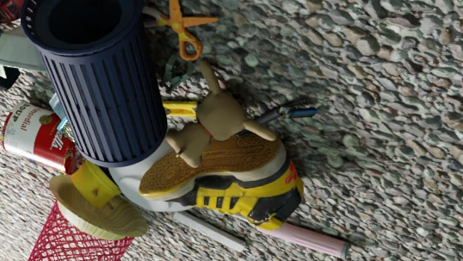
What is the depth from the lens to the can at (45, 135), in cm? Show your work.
Edge pixels: (3, 127), (83, 159)
Actual size across the view ≈ 13.8 cm
Size in pixels = sqrt((83 - 3)^2 + (159 - 127)^2) = 86 px
Focal length ≈ 790 px
Depth = focal length * actual size / size in pixels = 790 * 13.8 / 86 = 126.8 cm
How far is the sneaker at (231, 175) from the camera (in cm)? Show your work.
Edge pixels: (155, 161), (302, 199)
Actual size across the view ≈ 21.4 cm
Size in pixels = sqrt((302 - 155)^2 + (199 - 161)^2) = 152 px
Depth = focal length * actual size / size in pixels = 790 * 21.4 / 152 = 111.2 cm
